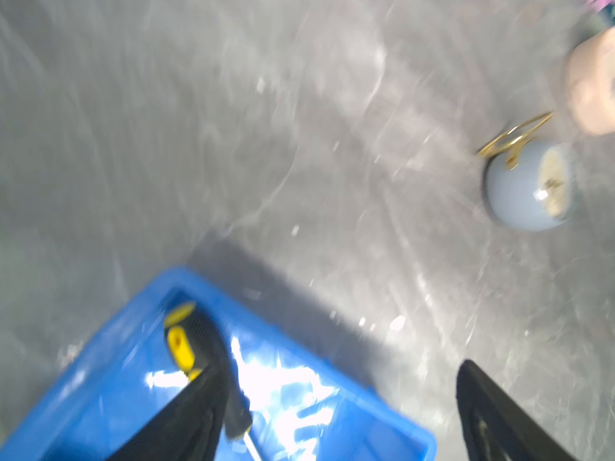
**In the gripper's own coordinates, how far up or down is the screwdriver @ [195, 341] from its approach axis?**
down by 36 millimetres

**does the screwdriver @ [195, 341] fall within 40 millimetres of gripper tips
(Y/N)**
N

